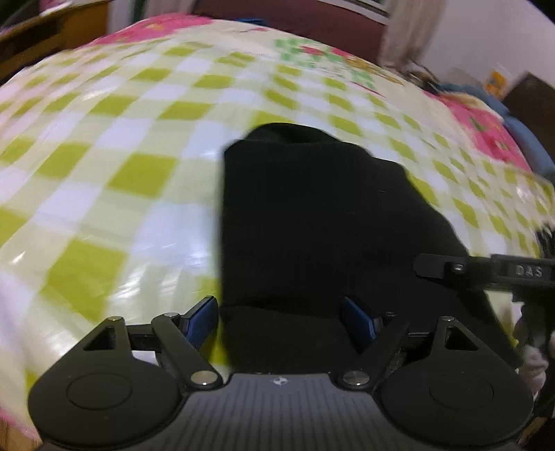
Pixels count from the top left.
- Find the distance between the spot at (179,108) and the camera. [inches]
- 10.3 in
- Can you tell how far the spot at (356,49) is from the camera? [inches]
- 59.9 in
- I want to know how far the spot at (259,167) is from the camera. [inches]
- 7.9 in
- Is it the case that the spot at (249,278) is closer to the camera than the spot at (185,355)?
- no
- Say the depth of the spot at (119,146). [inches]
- 8.2 in
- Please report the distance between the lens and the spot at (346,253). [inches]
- 6.5 in
